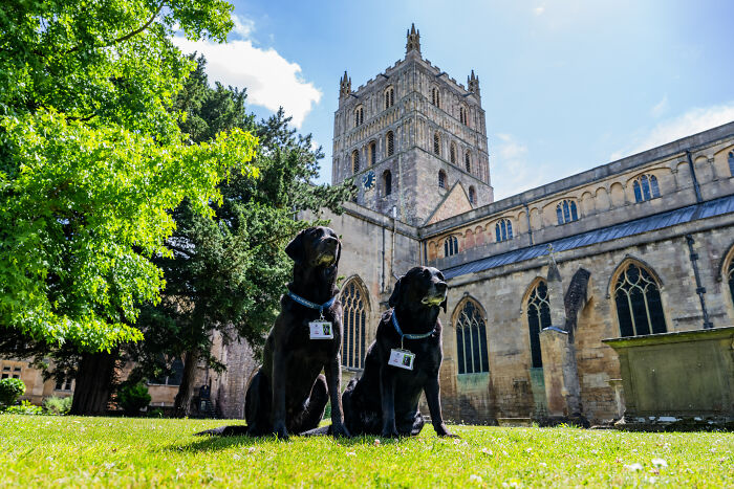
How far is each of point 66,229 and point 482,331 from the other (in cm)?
1657

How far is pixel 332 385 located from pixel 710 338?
706 centimetres

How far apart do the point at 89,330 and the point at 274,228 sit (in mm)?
7130

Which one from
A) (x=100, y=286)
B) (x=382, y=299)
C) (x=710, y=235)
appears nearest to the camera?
(x=100, y=286)

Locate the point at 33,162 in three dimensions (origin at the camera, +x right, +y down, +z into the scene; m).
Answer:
(-3.99, -0.98, 5.29)

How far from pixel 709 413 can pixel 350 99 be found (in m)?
43.0

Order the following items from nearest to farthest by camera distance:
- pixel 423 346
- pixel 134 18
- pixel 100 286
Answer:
pixel 423 346 < pixel 100 286 < pixel 134 18

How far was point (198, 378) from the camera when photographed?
22.8 m

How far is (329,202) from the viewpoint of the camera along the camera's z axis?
16750 millimetres

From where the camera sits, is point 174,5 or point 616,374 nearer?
point 174,5

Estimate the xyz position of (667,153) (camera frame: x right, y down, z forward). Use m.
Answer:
(13.71, -4.16, 20.17)

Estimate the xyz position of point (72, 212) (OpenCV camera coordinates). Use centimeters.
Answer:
(-417, -46, 626)

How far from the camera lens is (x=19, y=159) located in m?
5.53

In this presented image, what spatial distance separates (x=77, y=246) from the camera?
600 centimetres

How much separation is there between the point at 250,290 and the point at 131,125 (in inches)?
229

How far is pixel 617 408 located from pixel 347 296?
1275 centimetres

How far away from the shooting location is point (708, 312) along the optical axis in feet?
46.7

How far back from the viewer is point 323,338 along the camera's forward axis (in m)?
3.68

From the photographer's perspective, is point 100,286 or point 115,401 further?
point 115,401

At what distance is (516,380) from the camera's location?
57.8 feet

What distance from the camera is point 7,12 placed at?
5.81 m

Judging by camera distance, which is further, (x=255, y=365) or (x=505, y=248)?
(x=505, y=248)

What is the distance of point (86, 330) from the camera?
20.8ft
